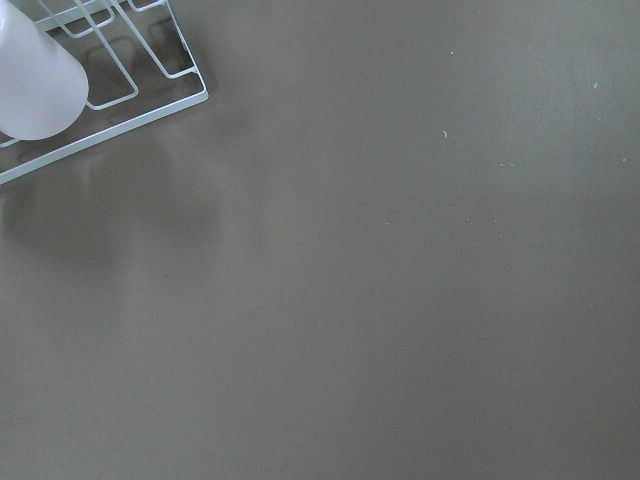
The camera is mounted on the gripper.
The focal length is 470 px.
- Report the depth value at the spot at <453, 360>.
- approx. 0.405 meters
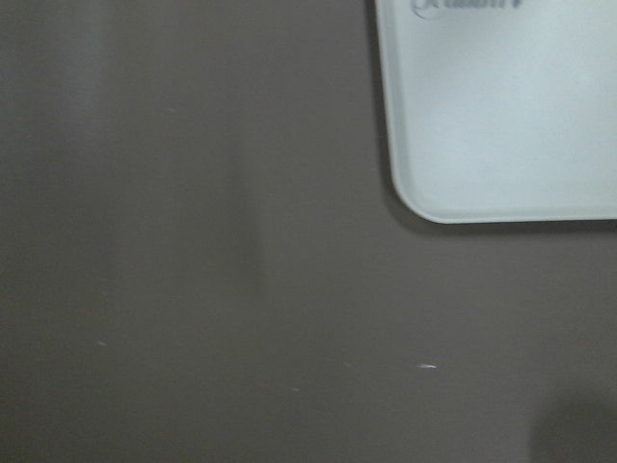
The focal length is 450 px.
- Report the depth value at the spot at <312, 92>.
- approx. 0.326 meters
